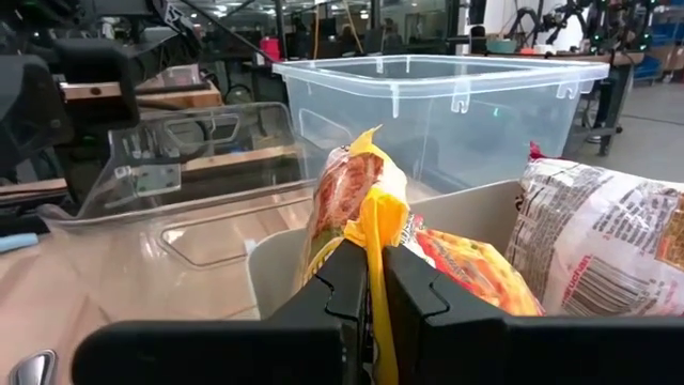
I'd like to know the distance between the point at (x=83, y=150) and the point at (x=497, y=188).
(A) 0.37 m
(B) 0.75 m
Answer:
A
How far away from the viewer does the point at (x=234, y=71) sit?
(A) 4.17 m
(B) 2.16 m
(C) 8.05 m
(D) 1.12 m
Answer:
A
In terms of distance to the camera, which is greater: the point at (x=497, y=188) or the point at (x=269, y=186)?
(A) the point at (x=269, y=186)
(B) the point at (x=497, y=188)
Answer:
A
